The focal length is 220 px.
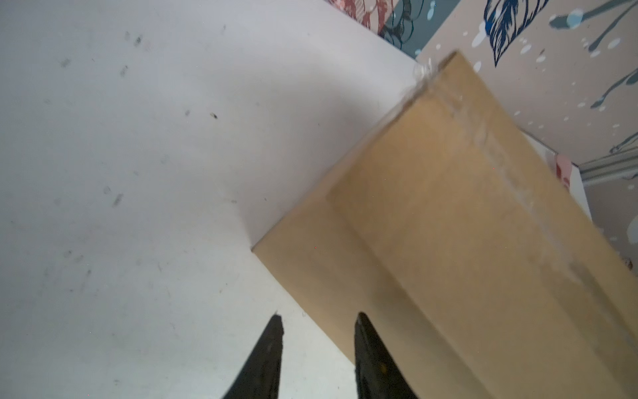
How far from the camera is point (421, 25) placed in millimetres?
396

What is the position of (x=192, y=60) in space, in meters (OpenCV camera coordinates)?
(-0.134, -0.134, 0.241)

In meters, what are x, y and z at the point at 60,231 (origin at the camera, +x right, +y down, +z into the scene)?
(-0.188, 0.025, 0.164)

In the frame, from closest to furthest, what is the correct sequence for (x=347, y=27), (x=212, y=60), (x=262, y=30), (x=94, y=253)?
(x=94, y=253) → (x=212, y=60) → (x=262, y=30) → (x=347, y=27)

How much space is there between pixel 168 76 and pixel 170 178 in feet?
0.333

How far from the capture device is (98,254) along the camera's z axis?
0.553ft

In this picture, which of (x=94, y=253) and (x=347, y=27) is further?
(x=347, y=27)

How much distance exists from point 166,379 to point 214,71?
10.51 inches

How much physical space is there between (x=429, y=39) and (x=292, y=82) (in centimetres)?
30.0

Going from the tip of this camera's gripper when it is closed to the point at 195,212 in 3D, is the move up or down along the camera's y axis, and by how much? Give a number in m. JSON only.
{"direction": "up", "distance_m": 0.036}

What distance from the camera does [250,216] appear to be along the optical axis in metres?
0.219

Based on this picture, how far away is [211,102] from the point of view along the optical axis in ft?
0.774

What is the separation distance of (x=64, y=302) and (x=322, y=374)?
20.5 centimetres

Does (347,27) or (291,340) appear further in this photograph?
(347,27)

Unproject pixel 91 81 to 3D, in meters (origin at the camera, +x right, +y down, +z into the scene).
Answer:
(-0.201, -0.093, 0.198)

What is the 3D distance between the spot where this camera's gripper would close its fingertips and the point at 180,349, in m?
0.143

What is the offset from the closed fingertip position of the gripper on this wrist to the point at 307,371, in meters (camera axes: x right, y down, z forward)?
(-0.008, 0.098, 0.107)

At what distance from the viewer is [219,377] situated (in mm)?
176

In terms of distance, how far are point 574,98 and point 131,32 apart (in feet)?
2.449

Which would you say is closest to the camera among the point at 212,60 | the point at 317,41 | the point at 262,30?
the point at 212,60

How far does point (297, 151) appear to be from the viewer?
260 mm

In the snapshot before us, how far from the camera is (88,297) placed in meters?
0.160

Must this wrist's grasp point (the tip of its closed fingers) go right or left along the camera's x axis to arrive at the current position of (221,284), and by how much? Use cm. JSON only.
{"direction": "left", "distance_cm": 8.2}

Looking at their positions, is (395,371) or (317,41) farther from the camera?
(317,41)

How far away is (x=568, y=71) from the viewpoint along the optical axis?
0.416m

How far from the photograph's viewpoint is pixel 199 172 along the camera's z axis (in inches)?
8.36
